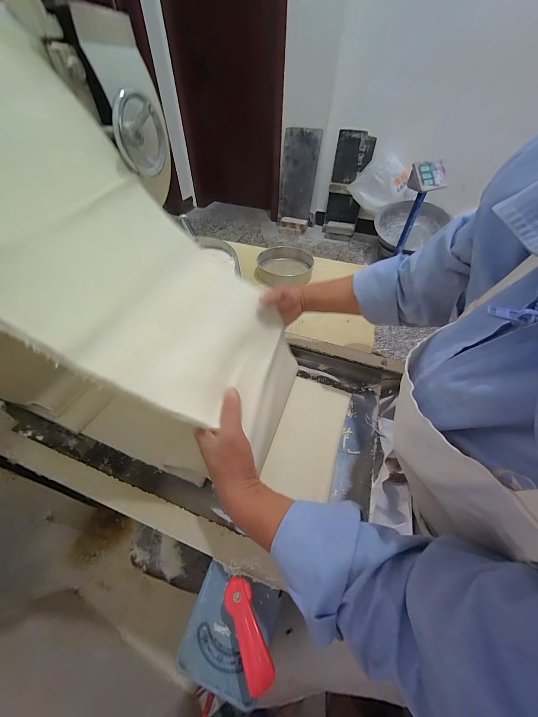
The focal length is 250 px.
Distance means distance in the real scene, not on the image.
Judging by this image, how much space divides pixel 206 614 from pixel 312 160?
8.715 feet

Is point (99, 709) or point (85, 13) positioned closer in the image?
point (85, 13)

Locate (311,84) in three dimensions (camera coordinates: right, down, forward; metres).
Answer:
(0.293, -1.863, 1.672)

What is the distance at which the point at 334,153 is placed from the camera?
2025 millimetres

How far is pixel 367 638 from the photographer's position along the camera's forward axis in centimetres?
17.7

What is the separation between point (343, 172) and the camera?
84.76 inches

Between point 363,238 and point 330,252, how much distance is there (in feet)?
1.373

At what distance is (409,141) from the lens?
1883mm

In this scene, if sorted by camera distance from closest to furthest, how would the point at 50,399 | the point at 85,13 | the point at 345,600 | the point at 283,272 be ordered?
the point at 345,600 → the point at 85,13 → the point at 50,399 → the point at 283,272

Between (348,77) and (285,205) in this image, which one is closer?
(348,77)

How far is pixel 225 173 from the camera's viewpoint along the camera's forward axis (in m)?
2.318

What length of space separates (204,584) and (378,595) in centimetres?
21.2

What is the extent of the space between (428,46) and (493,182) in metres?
2.270

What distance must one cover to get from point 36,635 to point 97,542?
250 millimetres

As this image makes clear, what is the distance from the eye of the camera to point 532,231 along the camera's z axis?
0.494 feet

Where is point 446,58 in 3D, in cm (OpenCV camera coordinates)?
(109.6, -185.2, 151.6)

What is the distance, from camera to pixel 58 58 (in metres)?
0.298

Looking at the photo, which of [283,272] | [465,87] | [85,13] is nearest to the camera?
[85,13]

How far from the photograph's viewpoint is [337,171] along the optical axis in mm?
2141

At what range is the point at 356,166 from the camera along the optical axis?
2.091 meters

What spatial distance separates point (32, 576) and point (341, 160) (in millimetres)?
2986

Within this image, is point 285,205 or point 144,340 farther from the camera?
point 285,205

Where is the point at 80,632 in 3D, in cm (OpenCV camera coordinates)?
(-44.0, 63.9, 58.3)
